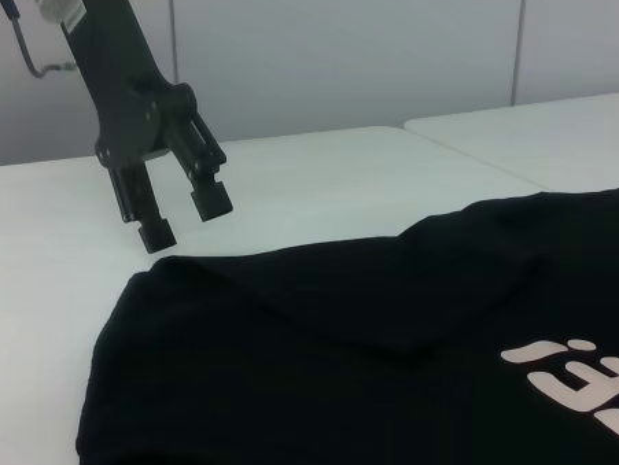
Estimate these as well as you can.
How big is the depth gap between the grey wall at pixel (339, 3) and point (417, 184)? Measure in centimetres.

20.8

How big is the depth gap between point (293, 329) and point (389, 421)? Measure in centimetres.

7.6

How big is the depth gap between point (309, 4) and point (73, 460)? Measure in centimetres.

53.6

How big is the depth gap between point (437, 88) and point (541, 461)? Measure in centimetres.

62.6

